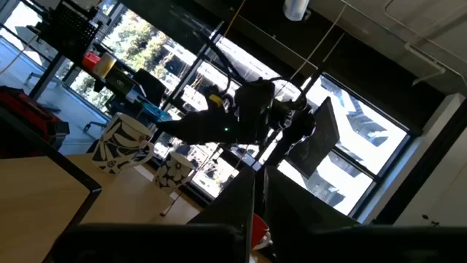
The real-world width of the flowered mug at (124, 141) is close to 11 cm.
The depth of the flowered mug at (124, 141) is 47 cm.
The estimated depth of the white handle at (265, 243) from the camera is 74 cm.
